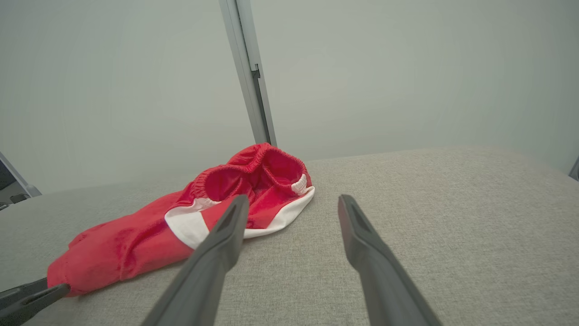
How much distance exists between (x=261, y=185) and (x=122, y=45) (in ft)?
2.046

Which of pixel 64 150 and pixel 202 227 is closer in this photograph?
pixel 202 227

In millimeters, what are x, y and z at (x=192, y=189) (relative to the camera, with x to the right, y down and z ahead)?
(-105, 9, 243)

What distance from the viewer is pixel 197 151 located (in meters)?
0.749

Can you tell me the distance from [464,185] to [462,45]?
472 mm

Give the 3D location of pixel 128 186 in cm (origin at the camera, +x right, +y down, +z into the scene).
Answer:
(-30.7, 0.9, 42.4)

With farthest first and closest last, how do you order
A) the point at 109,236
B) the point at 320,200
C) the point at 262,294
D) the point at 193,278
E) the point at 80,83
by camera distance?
the point at 80,83 → the point at 320,200 → the point at 109,236 → the point at 262,294 → the point at 193,278

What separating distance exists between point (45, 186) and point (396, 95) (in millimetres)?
1339

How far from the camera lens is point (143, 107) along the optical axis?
2.214ft

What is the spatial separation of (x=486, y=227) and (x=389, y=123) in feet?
1.626

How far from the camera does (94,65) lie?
2.015ft

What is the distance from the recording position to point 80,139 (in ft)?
2.446

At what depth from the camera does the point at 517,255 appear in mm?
186

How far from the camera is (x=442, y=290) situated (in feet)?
0.564

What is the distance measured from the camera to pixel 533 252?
0.185 metres

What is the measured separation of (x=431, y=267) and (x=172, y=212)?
9.59 inches

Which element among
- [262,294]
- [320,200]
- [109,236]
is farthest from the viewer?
[320,200]

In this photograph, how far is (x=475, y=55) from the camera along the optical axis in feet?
1.765

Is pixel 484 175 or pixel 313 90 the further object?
pixel 313 90

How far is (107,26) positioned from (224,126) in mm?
383

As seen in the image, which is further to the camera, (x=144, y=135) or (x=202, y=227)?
(x=144, y=135)

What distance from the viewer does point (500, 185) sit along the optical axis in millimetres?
268

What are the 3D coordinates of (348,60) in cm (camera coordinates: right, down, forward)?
(15.3, -31.1, 57.0)
